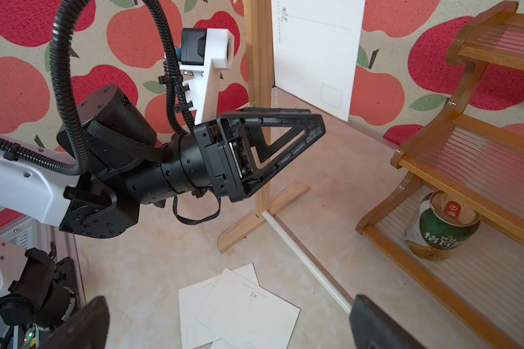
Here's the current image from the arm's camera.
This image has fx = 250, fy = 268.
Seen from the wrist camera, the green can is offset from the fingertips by 28cm to the right.
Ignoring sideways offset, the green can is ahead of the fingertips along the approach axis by 20cm.
